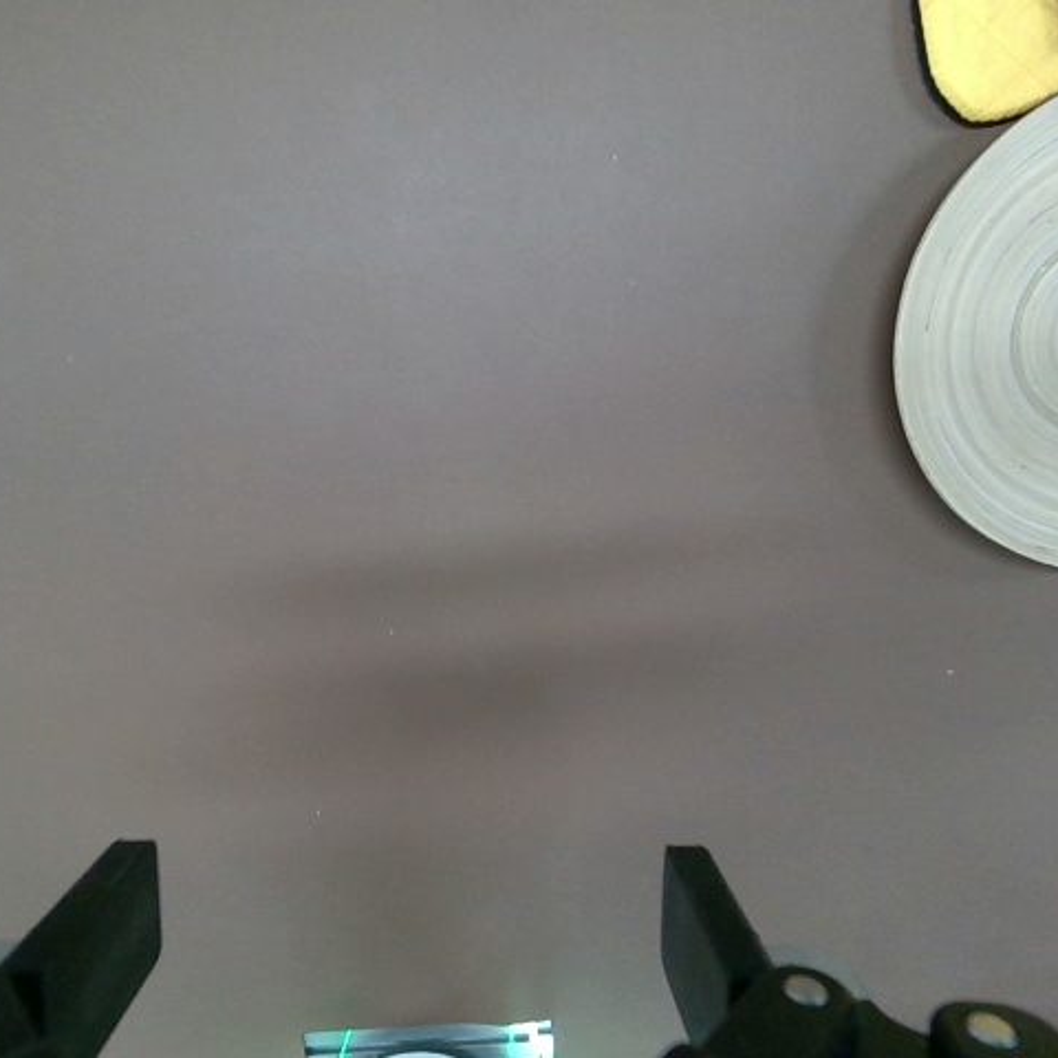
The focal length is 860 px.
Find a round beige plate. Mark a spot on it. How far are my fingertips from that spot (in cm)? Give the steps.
Where the fingertips would meet: at (416, 861), depth ≈ 16.4 cm
Round beige plate: at (1032, 309), depth ≈ 53.0 cm
Ahead = object depth - fingertip depth = 53.0 - 16.4 = 36.6 cm
Right of the fingertips ≈ 36.3 cm
Down from the fingertips ≈ -20.6 cm
Total distance = sqrt(ahead^2 + right^2 + down^2) = sqrt(36.6^2 + 36.3^2 + (-20.6)^2) = 55.5 cm
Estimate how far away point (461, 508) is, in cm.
57.2
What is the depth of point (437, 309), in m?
0.545
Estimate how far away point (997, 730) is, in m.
0.602
